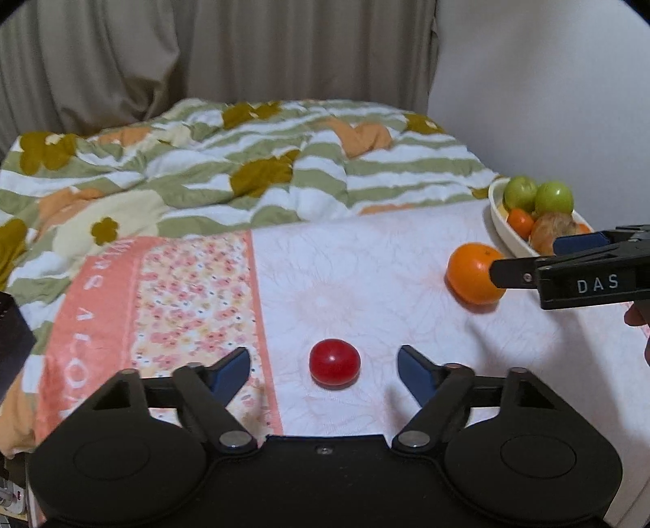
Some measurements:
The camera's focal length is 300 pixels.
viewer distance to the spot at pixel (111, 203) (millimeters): 531
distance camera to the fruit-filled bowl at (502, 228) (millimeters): 285
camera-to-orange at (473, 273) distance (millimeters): 225
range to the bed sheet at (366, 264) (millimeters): 271
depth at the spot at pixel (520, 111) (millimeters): 739
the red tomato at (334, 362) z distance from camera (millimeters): 184
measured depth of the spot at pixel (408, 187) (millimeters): 683
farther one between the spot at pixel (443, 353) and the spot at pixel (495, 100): spot at pixel (495, 100)
